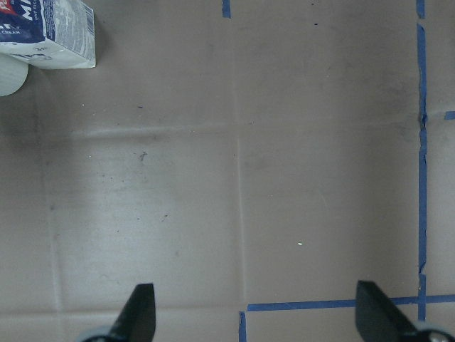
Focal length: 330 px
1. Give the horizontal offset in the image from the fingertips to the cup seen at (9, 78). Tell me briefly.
Estimate: 27.4cm to the left.
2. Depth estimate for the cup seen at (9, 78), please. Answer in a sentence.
It's 39.2cm away.
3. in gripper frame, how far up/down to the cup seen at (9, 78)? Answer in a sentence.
It's 14.2cm up in the gripper's frame.
